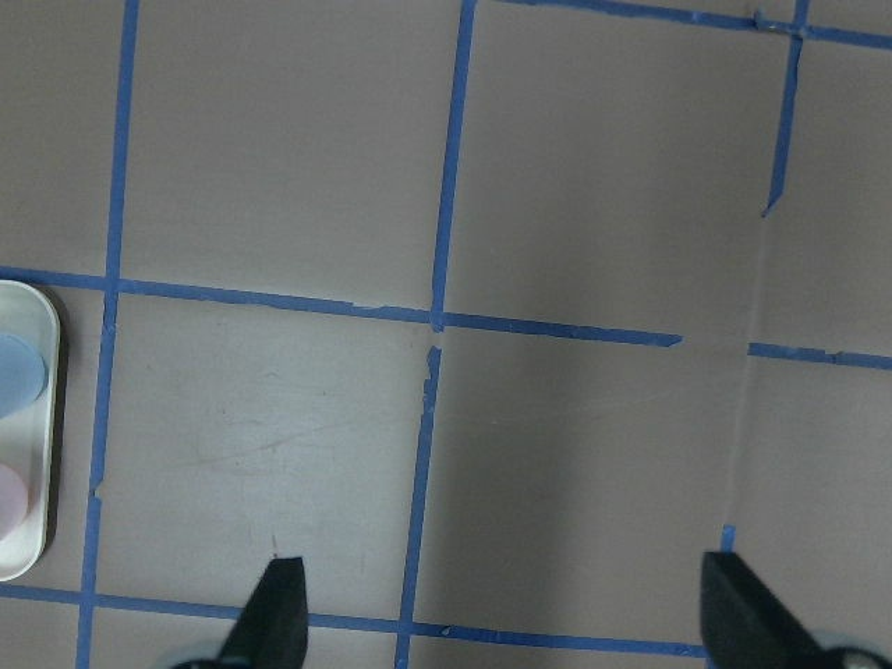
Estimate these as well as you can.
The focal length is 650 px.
What's the planar correction from the current tool axis to the cup at [22, 370]? (in cm) -> Left by 31.6 cm, then up by 0.1 cm
How far forward, along the gripper's axis, is the cup at [22, 370] from the tips of the jaws? (in cm) -> 29.5 cm
